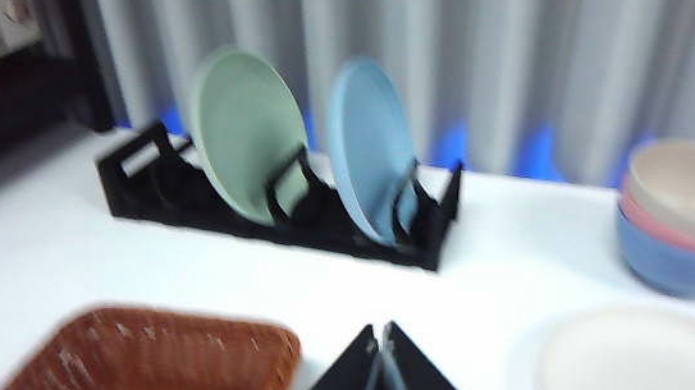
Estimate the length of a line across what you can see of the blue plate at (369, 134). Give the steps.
Actual size: about 19.2 cm
Edge pixels: (353, 58), (390, 243)
Apparent size = sqrt((390 - 353)^2 + (243 - 58)^2) = 189 px
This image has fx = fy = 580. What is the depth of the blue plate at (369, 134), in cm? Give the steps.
Distance from the camera = focal length * actual size / apparent size = 580 * 19.2 / 189 = 58.9 cm
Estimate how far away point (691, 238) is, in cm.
51.1
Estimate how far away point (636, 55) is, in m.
0.656
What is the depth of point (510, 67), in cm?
69.0
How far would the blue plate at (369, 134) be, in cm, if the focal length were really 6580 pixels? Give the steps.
Distance from the camera = focal length * actual size / apparent size = 6580 * 19.2 / 189 = 668.4 cm
